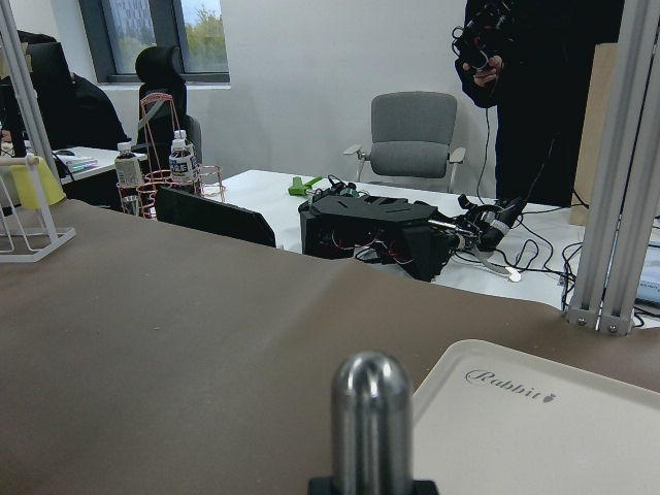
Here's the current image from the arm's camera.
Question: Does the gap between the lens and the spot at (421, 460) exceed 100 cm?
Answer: no

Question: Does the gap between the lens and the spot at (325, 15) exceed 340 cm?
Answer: no

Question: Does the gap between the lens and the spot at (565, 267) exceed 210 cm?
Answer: no

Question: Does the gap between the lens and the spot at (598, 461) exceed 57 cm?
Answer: no

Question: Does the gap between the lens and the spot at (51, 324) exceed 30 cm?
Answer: yes

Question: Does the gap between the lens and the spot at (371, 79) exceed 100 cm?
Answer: yes

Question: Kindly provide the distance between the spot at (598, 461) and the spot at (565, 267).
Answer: Straight line: 60 cm.

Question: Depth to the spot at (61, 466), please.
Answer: Depth: 43 cm.

